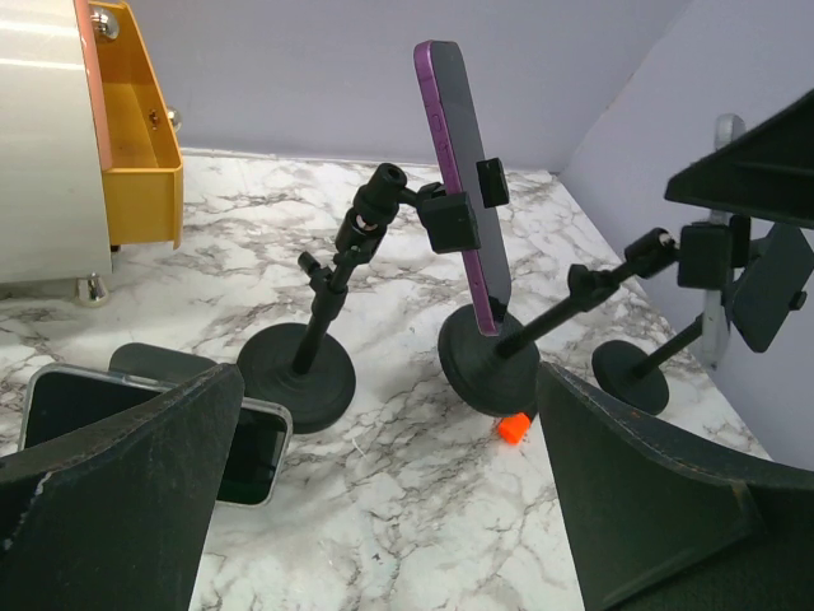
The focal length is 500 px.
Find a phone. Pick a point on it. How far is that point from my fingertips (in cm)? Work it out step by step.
Where the fingertips would meet: at (388, 375), depth ≈ 14.9 cm
Phone: at (439, 60), depth ≈ 22.4 cm
Forward = object depth − fingertip depth = 22.4 − 14.9 = 7.5 cm
Right of the fingertips ≈ 1.9 cm
Down from the fingertips ≈ -13.2 cm
Distance = √(forward² + right² + down²) = √(7.5² + 1.9² + (-13.2)²) = 15.3 cm
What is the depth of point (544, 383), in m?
0.140
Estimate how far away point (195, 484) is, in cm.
11.7
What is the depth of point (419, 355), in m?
0.549
